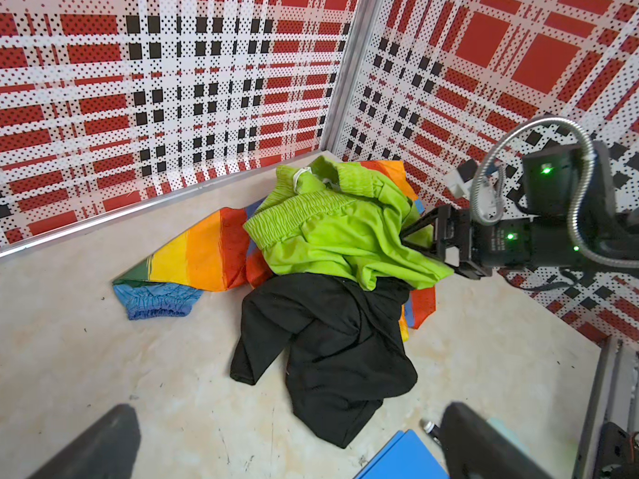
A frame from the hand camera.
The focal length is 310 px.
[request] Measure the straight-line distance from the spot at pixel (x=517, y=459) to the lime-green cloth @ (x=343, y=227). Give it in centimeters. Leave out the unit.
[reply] 39.1
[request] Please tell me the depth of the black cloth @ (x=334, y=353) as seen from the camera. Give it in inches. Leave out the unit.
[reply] 16.8
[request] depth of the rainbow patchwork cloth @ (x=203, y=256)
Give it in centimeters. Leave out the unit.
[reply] 50.7
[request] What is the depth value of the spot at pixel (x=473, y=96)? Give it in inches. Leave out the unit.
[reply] 25.9
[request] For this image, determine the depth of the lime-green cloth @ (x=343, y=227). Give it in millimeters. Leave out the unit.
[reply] 459
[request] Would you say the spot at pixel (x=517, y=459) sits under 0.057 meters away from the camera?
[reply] no
